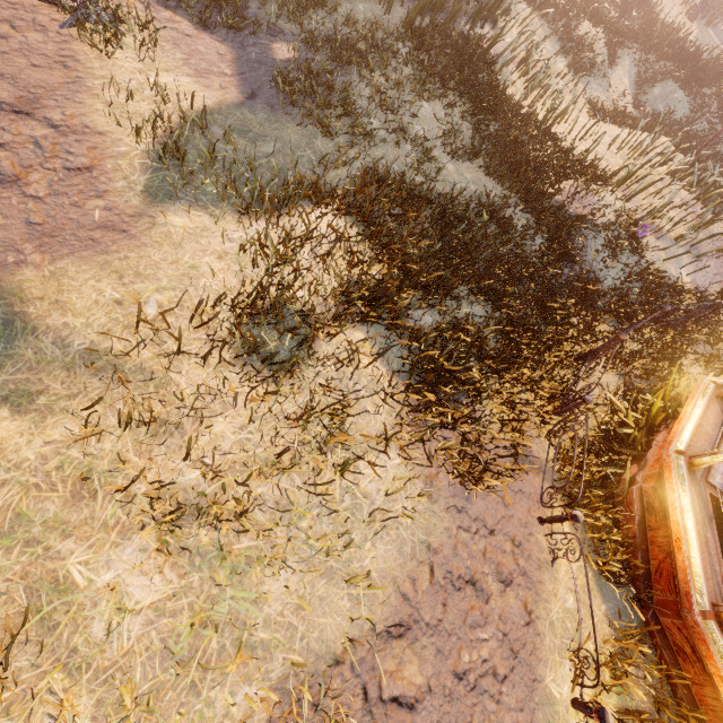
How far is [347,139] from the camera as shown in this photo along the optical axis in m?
6.88

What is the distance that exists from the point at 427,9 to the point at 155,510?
13332 mm

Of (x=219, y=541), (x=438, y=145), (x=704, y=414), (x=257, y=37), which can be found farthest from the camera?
(x=438, y=145)

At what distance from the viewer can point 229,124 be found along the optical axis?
18.0 feet

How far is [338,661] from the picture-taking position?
10.8ft

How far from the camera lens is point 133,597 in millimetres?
2953

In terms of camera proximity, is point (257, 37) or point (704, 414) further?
point (257, 37)

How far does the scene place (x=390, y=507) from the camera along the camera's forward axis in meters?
4.14

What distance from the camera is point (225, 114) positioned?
602cm

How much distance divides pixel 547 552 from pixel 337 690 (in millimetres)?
3425

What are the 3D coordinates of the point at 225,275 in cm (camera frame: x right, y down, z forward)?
(-173, -110, 460)

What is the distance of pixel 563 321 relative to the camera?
7.94m

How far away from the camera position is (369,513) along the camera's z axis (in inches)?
156

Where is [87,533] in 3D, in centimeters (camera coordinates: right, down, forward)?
(-230, 145, 304)

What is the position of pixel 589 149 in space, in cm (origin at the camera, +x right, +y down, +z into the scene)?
(695, -647, 1104)

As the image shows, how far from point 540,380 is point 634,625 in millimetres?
3590

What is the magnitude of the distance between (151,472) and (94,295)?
6.92 feet

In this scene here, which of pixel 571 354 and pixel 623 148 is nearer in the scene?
pixel 571 354

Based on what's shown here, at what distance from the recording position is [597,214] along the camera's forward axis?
373 inches

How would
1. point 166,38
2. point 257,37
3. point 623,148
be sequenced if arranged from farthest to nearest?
point 623,148 → point 257,37 → point 166,38

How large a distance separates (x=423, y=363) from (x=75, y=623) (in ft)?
14.7

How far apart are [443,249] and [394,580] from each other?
17.6 feet

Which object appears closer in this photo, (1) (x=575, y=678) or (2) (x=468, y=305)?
(1) (x=575, y=678)
